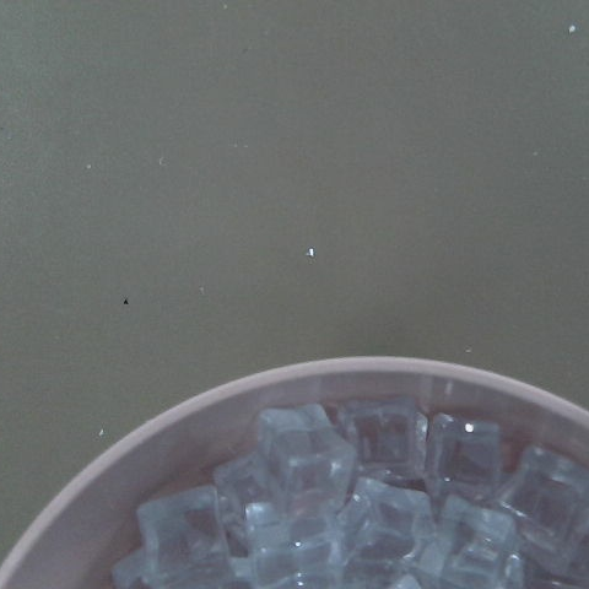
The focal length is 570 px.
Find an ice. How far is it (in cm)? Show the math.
Pixel: (388, 430)
Edge pixels: (381, 402), (386, 482)
Span in pixels = sqrt((386 - 381)^2 + (482 - 402)^2) = 80 px
Physical span ≈ 2.4 cm
Distance = focal length * physical span / span in pixels = 570 * 2.4 / 80 = 17.1 cm
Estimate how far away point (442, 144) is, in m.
0.246
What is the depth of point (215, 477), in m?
0.164
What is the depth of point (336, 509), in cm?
16.0
